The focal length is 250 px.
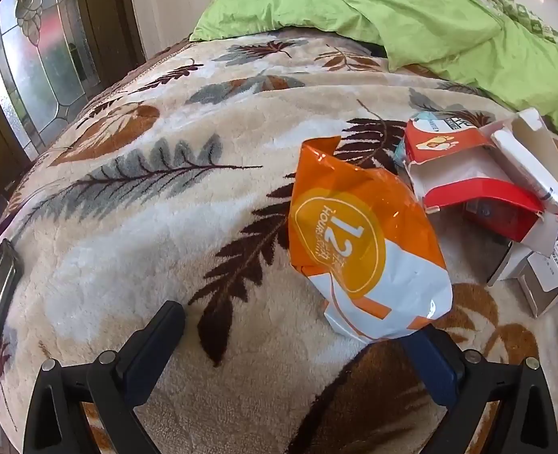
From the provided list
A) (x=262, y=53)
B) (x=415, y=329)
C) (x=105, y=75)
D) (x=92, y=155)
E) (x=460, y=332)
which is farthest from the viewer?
(x=105, y=75)

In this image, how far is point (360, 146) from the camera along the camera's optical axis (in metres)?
0.159

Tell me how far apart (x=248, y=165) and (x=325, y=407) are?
0.434 ft

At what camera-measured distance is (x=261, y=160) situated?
0.486 feet

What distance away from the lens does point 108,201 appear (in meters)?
0.132

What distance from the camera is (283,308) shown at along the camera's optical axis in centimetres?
9.9

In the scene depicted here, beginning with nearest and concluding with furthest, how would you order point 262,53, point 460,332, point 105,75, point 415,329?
point 415,329 < point 460,332 < point 262,53 < point 105,75

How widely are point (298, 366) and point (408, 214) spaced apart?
68 millimetres

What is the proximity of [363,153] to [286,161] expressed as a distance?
0.175ft

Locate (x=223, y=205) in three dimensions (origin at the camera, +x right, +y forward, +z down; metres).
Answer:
(-0.029, 0.129, -0.011)

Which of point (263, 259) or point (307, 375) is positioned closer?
point (307, 375)

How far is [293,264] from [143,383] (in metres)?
0.072

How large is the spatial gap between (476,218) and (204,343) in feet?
0.553

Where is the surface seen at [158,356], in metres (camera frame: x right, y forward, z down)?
(-0.045, 0.074, 0.047)

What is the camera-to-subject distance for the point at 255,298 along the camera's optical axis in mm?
101

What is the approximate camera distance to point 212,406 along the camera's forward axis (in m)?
0.074

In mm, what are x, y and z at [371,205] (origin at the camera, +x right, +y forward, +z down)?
(26, 66, -6)

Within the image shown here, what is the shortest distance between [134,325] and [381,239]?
105 millimetres

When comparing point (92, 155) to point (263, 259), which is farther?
point (92, 155)

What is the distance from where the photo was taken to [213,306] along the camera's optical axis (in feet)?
0.323

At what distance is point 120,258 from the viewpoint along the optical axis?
109 mm

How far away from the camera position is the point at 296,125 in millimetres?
168

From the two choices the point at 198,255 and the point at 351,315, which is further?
the point at 198,255
